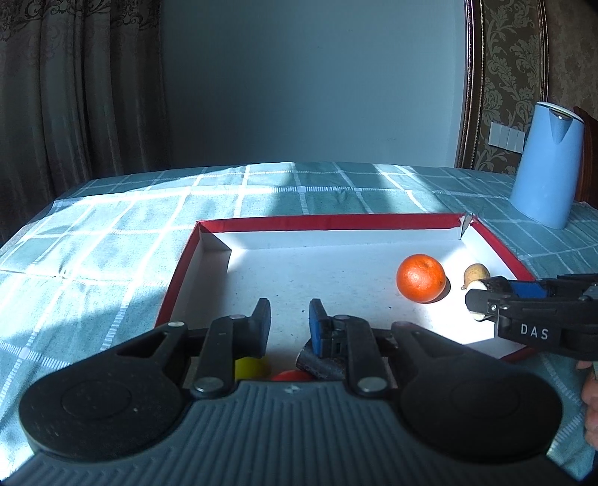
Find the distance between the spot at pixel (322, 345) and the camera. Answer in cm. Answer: The spot at pixel (322, 345) sits about 10.5 centimetres away.
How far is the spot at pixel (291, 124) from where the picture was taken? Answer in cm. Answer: Somewhere near 104.3 centimetres.
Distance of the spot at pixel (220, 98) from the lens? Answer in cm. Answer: 102.2 centimetres or so.
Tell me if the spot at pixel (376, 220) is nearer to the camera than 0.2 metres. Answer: nope
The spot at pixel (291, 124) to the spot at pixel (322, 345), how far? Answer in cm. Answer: Approximately 105.7 centimetres.
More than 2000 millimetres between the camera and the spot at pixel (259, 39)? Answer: nope
